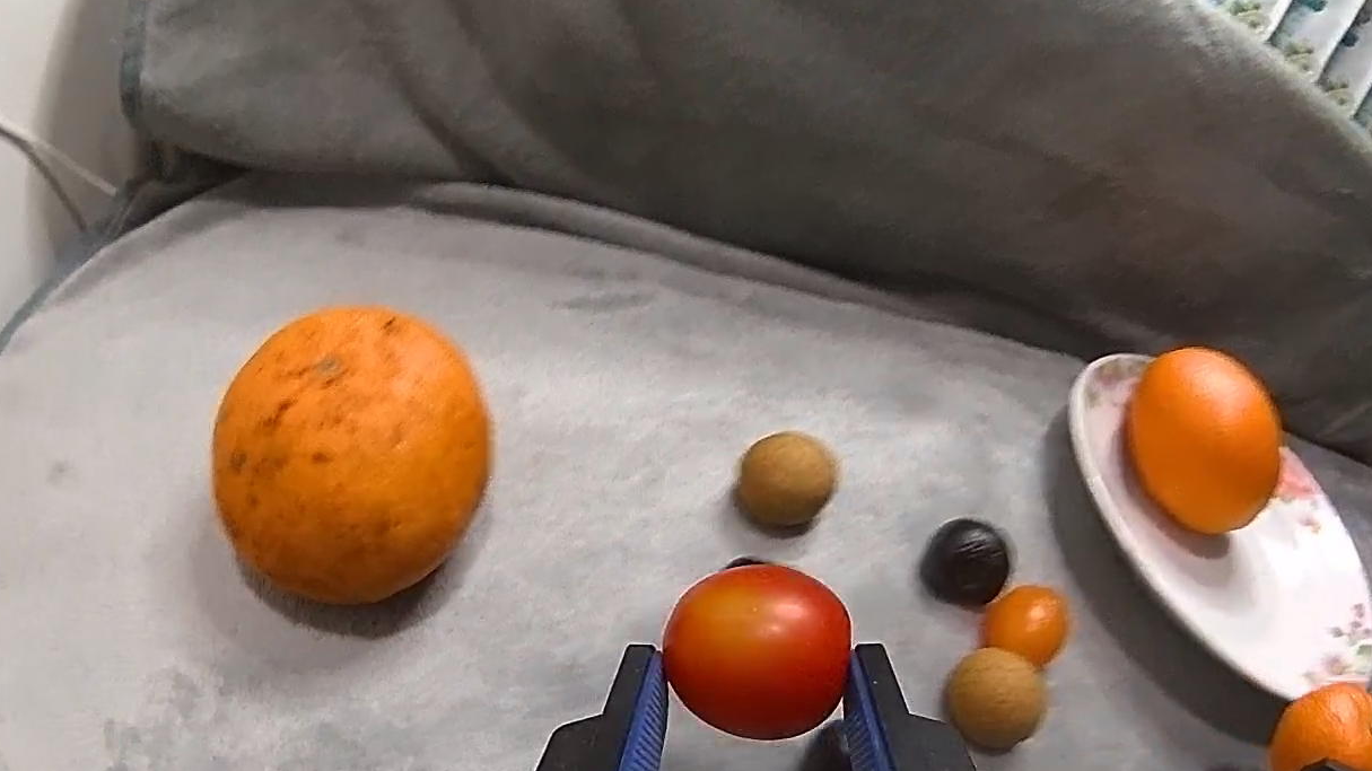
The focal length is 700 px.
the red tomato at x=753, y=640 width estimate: 32 mm
